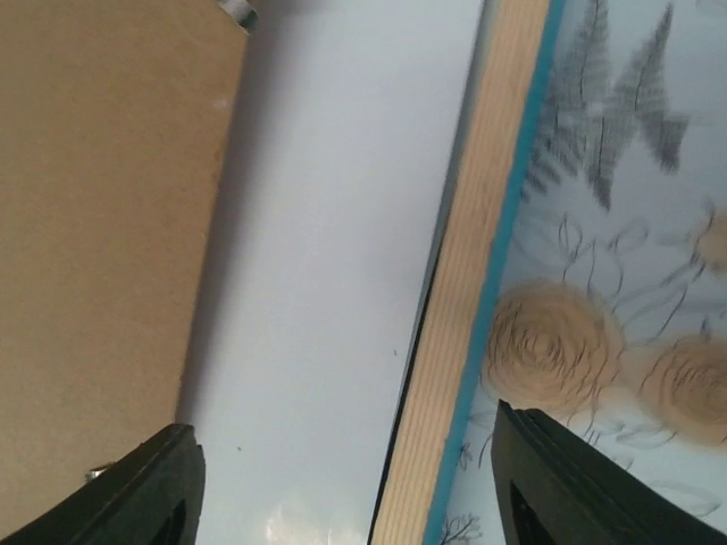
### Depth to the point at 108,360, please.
Around 182 mm

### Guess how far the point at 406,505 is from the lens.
Around 139 mm

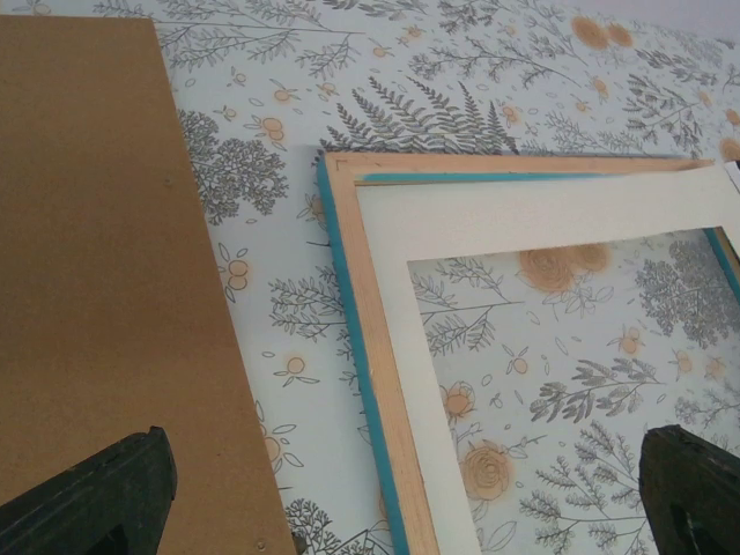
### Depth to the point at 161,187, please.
Around 261 mm

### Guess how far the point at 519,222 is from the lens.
Around 333 mm

